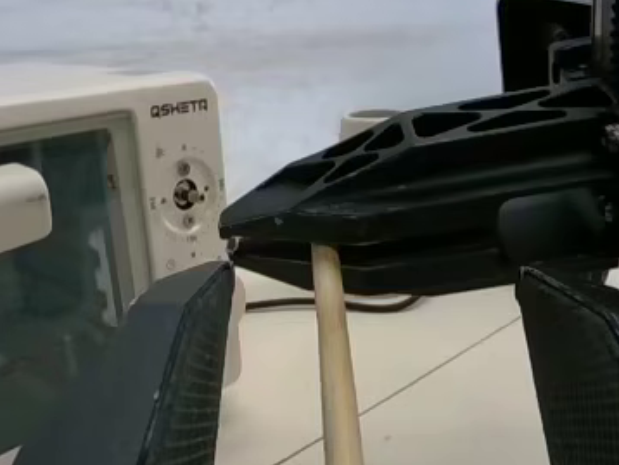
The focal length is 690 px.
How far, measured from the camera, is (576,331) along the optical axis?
0.09 meters

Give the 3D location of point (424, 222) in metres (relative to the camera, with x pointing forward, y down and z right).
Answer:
(0.122, -0.002, 0.020)

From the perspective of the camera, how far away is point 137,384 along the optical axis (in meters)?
0.07

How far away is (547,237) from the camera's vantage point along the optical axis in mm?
122

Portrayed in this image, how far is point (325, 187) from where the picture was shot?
0.413 ft

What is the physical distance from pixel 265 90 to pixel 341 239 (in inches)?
26.92

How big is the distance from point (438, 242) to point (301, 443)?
0.900ft

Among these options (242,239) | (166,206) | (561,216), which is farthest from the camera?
(166,206)

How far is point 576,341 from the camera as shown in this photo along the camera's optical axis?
8.7 centimetres

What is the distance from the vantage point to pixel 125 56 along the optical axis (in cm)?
66.9

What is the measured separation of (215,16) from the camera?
72.5 centimetres

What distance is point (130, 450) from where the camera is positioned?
60mm

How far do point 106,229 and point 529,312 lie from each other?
252 millimetres

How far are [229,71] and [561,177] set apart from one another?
0.67 meters

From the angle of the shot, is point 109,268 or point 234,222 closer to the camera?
point 234,222

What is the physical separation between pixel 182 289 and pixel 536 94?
8.4cm

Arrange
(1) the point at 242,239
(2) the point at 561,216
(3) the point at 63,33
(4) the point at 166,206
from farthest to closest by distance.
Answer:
(3) the point at 63,33, (4) the point at 166,206, (1) the point at 242,239, (2) the point at 561,216

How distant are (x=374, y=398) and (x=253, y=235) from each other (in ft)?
0.99

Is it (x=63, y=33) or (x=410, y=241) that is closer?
(x=410, y=241)

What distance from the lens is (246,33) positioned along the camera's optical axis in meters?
0.76

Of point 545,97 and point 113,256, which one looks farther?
point 113,256

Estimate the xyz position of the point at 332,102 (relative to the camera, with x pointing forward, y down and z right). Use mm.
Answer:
(858, -161, 26)

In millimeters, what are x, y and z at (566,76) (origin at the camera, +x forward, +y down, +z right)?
(146, -33, 55)
